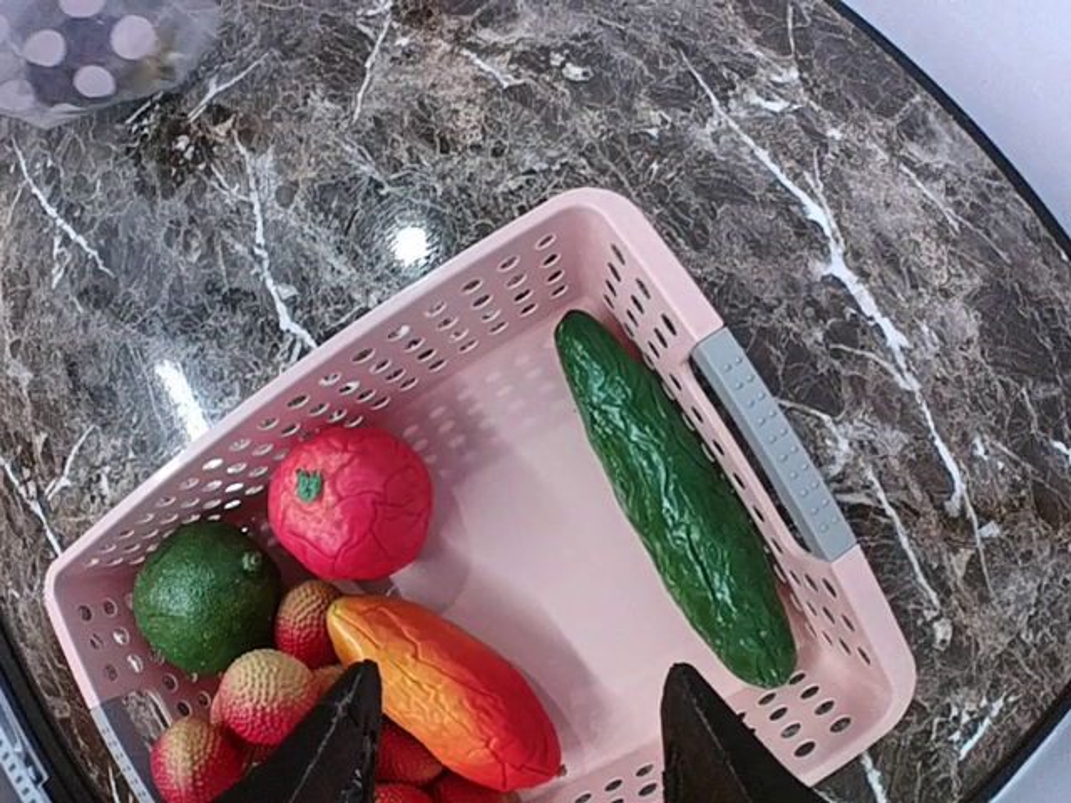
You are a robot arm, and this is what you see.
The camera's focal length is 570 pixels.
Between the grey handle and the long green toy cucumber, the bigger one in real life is the long green toy cucumber.
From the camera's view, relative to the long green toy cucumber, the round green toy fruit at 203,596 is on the left.
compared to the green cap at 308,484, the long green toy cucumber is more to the right in this shot.
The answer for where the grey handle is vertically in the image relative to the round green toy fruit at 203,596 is up.
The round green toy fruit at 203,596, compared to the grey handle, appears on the left side in the image.
